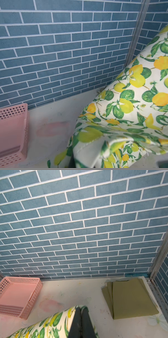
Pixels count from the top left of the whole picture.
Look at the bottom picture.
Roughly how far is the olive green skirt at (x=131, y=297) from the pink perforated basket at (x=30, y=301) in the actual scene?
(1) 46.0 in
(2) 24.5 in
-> (2)
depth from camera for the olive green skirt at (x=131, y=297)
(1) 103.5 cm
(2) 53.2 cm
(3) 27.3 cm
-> (2)
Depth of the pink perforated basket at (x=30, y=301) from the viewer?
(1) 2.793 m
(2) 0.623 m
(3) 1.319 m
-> (2)
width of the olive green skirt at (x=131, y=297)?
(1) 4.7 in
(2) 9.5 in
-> (2)
